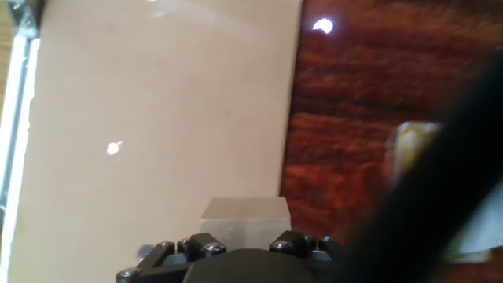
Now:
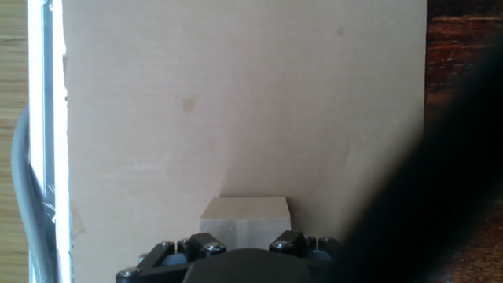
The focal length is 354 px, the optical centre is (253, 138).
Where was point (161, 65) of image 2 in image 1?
[99, 117]
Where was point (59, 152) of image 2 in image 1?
[15, 169]
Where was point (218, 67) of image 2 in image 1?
[139, 125]
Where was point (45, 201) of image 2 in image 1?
out of view
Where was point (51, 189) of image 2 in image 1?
[5, 195]
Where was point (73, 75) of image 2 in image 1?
[35, 114]
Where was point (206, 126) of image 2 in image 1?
[124, 166]
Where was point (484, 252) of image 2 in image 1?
out of view
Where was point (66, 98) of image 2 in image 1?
[27, 130]
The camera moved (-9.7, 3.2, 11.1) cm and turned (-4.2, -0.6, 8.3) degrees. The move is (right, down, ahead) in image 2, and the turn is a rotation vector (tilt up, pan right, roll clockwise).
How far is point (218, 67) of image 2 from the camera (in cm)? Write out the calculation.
Match in image 1: (139, 125)
Lens distortion: small
Corrected for the turn = (139, 125) rotated by (4.2, 0.6, -8.3) degrees = (140, 115)
Parallax in x = 140 - 218 = -78 px
Pixels from centre = 140 - 253 = -113 px
Depth = (focal length · move right - pixels from centre · move ahead) / parallax = (354 · (-9.7) - (-113) · 11.1) / (-78) = (-3433.8 - (-1254.3)) / (-78) = -2179.5 / (-78) = 27.9 cm
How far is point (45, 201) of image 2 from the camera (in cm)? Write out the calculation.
Match in image 1: out of view, so can't triangulate
Depth ≈ 30.7 cm
